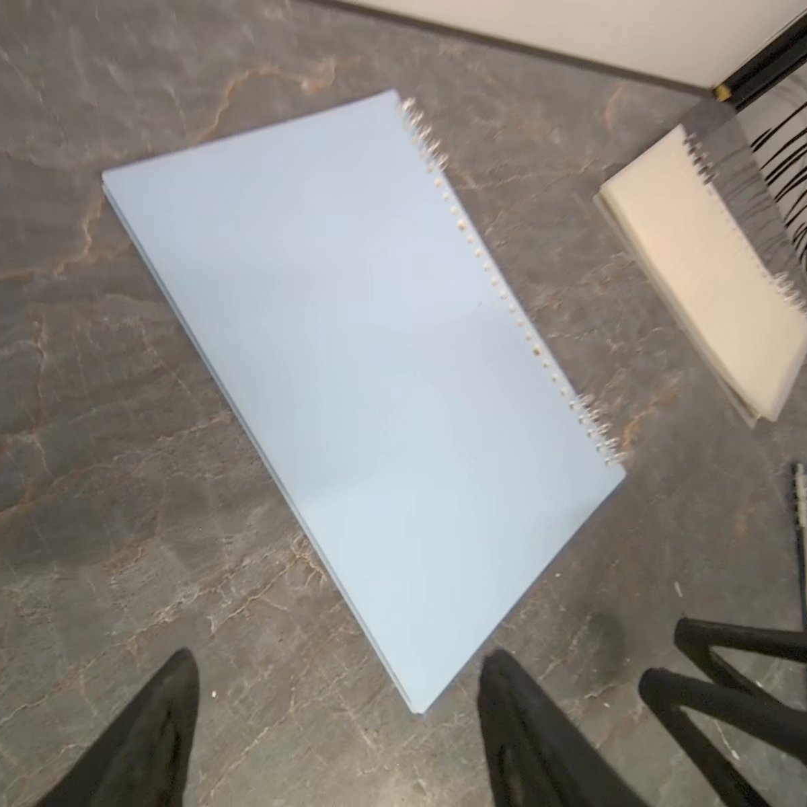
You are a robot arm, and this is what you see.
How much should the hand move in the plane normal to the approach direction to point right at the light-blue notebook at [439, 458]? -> Right: 50 mm; down: 41 mm.
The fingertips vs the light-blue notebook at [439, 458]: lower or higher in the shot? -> Lower.
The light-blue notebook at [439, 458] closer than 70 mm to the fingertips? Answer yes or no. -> No.
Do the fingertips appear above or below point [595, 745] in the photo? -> Above.
